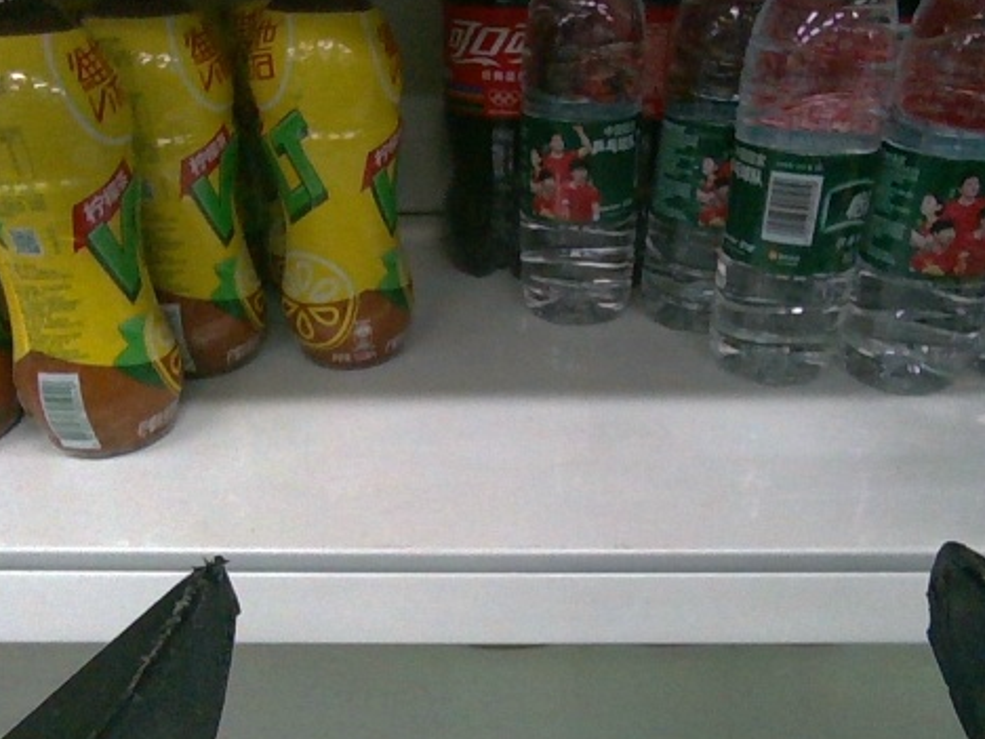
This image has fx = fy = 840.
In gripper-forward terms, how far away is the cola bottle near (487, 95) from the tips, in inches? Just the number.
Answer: 16.4
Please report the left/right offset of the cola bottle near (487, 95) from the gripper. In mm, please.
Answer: left 15
